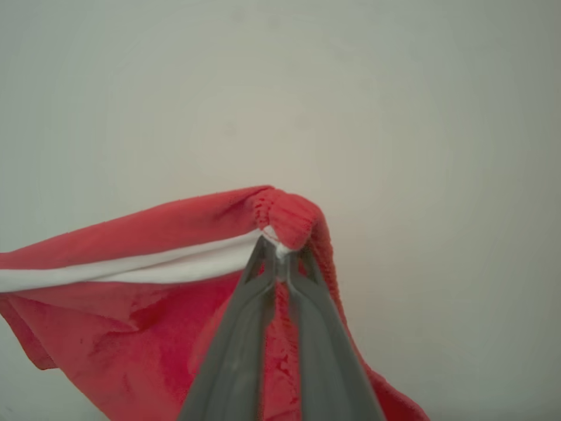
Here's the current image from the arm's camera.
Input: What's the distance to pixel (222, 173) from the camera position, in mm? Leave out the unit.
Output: 331
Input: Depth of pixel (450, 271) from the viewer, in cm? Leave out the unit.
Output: 31.5
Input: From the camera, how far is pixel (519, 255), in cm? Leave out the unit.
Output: 29.7
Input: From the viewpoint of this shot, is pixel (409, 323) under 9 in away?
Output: no
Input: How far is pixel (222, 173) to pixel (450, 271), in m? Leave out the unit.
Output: 0.281
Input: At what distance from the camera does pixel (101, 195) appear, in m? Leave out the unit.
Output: 0.344
